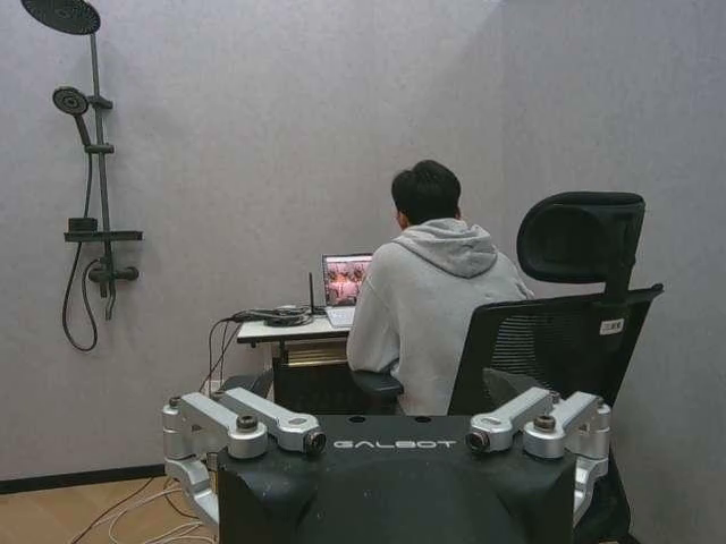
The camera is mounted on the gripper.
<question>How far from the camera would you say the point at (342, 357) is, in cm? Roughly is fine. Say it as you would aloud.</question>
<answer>one hundred sixty-two centimetres</answer>
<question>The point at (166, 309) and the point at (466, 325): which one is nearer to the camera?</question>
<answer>the point at (466, 325)</answer>
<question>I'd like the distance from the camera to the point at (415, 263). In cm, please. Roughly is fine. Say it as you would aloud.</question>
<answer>one hundred nine centimetres</answer>
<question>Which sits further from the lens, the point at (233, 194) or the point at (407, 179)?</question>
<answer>the point at (233, 194)</answer>
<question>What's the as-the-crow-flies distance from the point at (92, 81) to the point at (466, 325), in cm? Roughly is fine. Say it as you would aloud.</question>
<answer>one hundred eighty-seven centimetres</answer>
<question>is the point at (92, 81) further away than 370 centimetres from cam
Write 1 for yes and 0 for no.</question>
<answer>0</answer>
